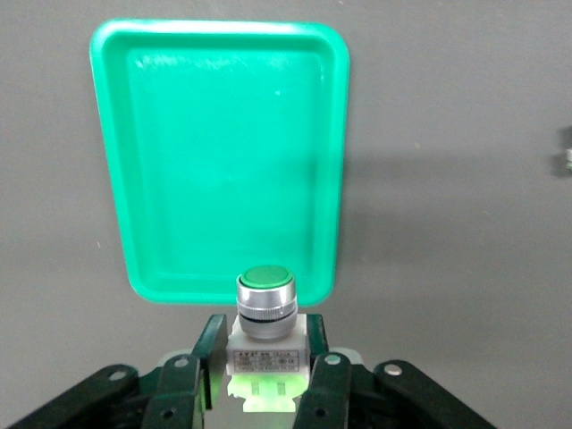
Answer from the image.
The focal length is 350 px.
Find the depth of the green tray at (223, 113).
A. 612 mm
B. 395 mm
B. 395 mm
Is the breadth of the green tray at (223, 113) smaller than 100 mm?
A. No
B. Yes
A. No
